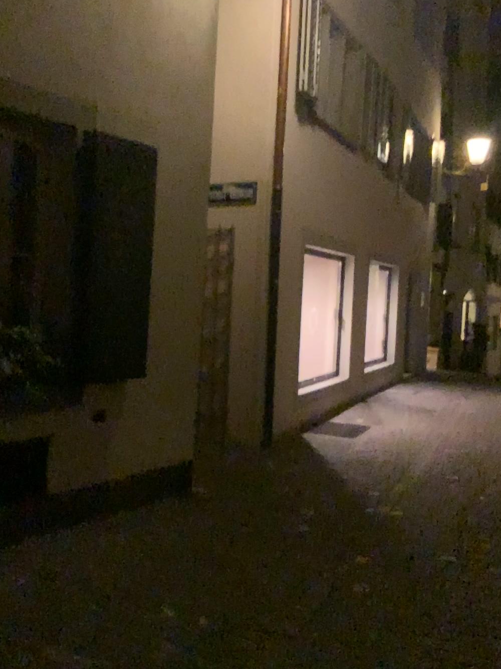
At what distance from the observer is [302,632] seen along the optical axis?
3776mm

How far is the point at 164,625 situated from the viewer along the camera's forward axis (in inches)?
146

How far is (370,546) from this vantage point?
16.1 ft

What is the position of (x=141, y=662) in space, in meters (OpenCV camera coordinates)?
(-0.45, 1.35, 3.37)

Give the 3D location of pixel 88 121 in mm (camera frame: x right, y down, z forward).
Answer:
(-985, -1299, 4832)

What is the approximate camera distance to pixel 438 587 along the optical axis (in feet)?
14.3

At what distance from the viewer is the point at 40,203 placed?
4.72 m

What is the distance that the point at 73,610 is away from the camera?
374cm

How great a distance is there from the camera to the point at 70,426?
4885 mm

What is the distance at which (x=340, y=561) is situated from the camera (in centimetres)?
467

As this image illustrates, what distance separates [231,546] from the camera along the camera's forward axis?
477 cm
